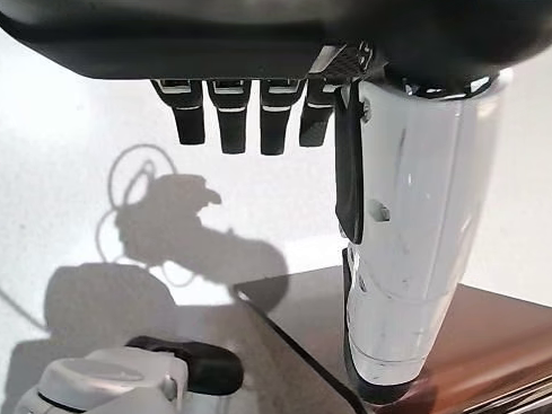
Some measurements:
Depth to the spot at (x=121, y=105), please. approx. 54.9 cm
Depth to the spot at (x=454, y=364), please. approx. 31.2 cm
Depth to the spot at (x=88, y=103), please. approx. 53.6 cm
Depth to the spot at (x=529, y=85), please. approx. 77.6 cm
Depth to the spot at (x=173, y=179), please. approx. 56.3 cm
